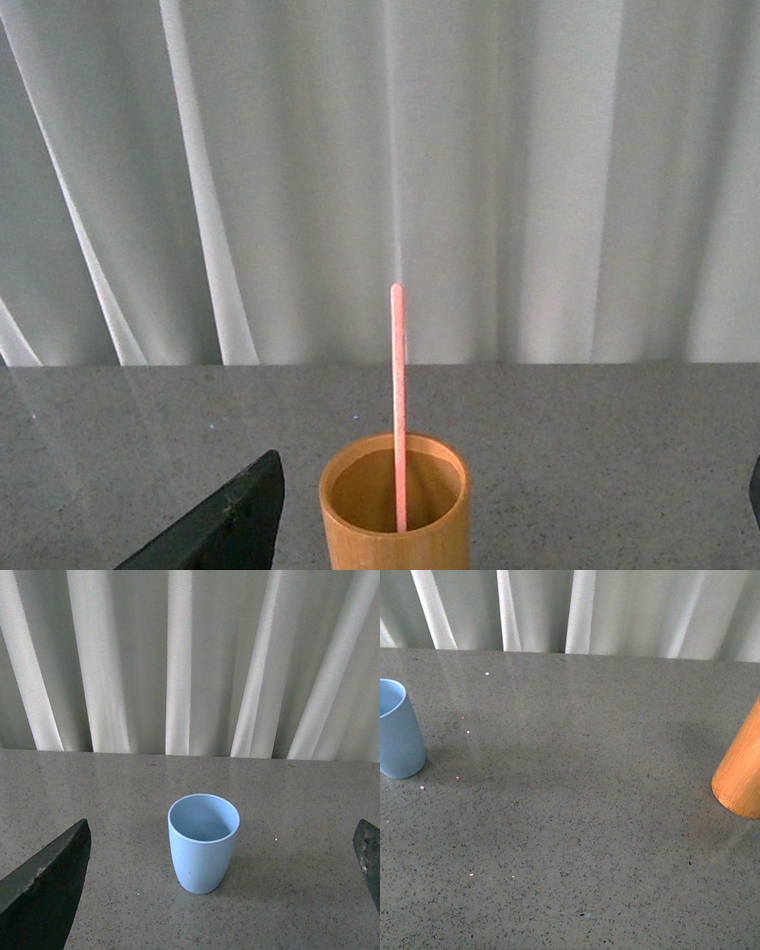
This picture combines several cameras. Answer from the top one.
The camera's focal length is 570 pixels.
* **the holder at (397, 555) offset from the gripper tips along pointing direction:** 0.116 metres
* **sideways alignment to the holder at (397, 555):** left: 0.039 metres
